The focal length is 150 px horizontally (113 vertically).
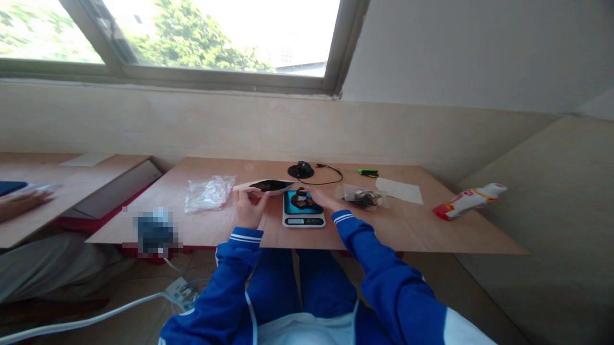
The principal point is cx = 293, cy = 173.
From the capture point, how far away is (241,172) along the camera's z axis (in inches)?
27.36

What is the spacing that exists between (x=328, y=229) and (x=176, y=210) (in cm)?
49.9

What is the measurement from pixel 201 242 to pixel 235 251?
0.21 m

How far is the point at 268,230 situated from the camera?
0.46 meters

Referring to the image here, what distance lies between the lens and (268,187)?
0.54 metres

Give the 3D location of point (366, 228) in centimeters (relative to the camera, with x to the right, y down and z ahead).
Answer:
(17.1, 17.2, 35.9)

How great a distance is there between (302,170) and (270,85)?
0.44 meters

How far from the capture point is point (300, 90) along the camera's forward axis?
542 mm

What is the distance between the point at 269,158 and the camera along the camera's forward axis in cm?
77.2

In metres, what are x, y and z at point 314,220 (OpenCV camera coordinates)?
(0.067, 0.197, 0.483)

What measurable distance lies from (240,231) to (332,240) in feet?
0.88

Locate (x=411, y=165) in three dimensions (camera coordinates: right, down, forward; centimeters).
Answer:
(59.9, -5.7, 77.8)

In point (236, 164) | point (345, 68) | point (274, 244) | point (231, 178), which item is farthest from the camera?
point (236, 164)

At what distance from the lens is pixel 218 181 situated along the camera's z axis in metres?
0.60

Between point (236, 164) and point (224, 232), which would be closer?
point (224, 232)

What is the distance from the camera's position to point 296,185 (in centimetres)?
61.0

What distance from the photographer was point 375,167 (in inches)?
29.98

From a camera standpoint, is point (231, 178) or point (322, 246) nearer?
point (322, 246)

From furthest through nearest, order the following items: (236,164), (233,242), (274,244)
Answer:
(236,164)
(274,244)
(233,242)

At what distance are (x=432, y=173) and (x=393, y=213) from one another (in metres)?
0.50

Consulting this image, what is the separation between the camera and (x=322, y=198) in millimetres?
458

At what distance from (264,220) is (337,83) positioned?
657mm

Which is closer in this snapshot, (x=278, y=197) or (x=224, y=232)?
(x=224, y=232)
